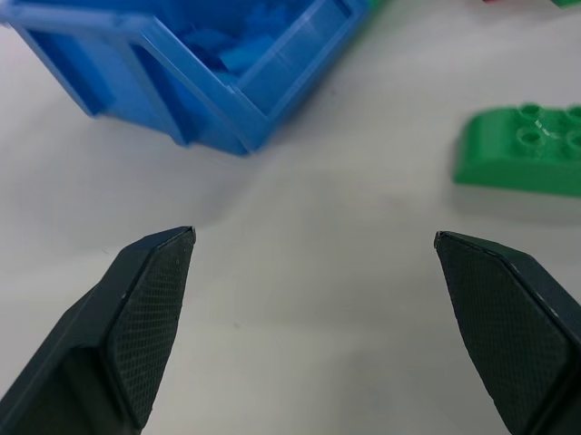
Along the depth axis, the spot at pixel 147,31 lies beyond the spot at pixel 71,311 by 9 centimetres.
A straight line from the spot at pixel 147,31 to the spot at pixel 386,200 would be 13 centimetres long.
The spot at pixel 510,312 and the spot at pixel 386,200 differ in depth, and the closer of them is the spot at pixel 510,312.
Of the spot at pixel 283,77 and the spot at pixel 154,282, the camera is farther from the spot at pixel 283,77.
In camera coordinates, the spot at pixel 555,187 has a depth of 14 centimetres.
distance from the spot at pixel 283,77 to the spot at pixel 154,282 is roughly 14 centimetres
